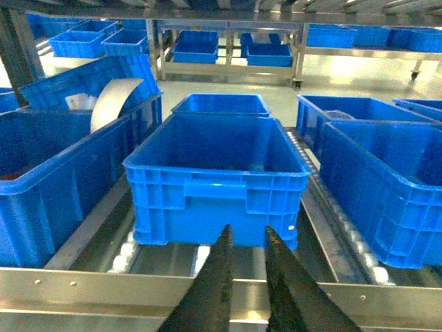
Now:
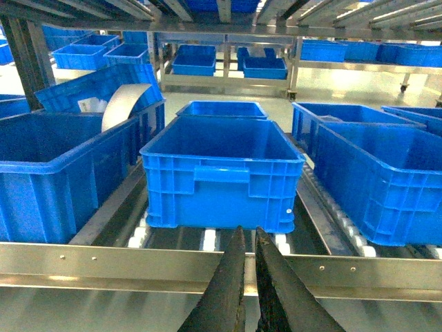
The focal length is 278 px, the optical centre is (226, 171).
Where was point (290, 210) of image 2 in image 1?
[292, 227]
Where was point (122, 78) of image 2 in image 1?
[112, 72]
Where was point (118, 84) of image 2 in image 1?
[108, 79]
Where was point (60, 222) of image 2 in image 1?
[34, 243]
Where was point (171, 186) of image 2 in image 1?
[159, 201]
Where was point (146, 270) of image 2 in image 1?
[131, 295]
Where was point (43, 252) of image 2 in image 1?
[16, 277]
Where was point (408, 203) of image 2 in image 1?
[428, 222]
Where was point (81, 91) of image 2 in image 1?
[68, 87]
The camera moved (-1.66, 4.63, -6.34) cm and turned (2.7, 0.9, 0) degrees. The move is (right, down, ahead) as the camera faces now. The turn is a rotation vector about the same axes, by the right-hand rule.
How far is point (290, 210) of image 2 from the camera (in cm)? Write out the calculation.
Match in image 1: (292, 227)
Lens distortion: small
Without the rotation = (292, 227) rotated by (-2.7, -0.9, 0) degrees = (288, 241)
Disparity in y = 241 - 210 = 31 px
Pixels from centre = 241 - 171 = 70 px
Depth = (focal length · move down - pixels from centre · move ahead) / disparity = (278 · 4.63 - 70 · (-6.34)) / 31 = (1287.14 - (-443.8)) / 31 = 1730.94 / 31 = 55.8 cm
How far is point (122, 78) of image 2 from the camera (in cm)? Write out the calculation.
Match in image 1: (112, 72)
Lens distortion: small
Without the rotation = (112, 72) rotated by (-2.7, -0.9, 0) degrees = (109, 86)
Disparity in x = 109 - 122 = -13 px
Pixels from centre = 109 - 226 = -117 px
Depth = (focal length · move right - pixels from centre · move ahead) / disparity = (278 · (-1.66) - (-117) · (-6.34)) / (-13) = (-461.48 - 741.78) / (-13) = -1203.26 / (-13) = 92.6 cm
